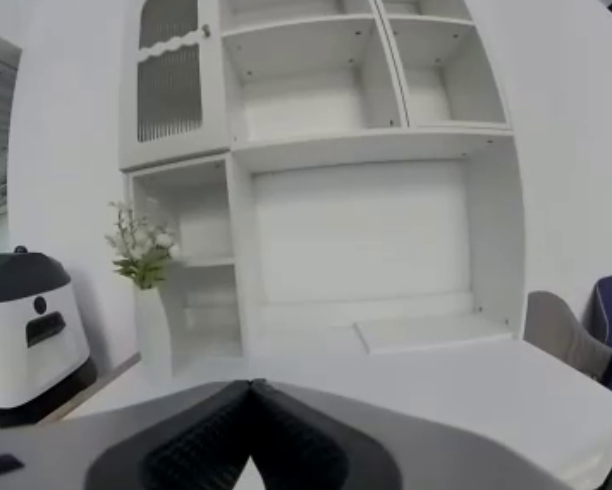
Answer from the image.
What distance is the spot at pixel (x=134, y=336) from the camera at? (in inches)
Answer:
32 in.
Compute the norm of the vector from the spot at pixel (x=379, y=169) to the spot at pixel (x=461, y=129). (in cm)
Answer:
28 cm.
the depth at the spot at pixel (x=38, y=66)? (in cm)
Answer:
77 cm.
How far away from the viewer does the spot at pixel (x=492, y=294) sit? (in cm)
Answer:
71 cm.
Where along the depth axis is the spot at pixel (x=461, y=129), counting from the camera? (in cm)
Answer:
56 cm.
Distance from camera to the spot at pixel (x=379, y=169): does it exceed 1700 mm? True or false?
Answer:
False.
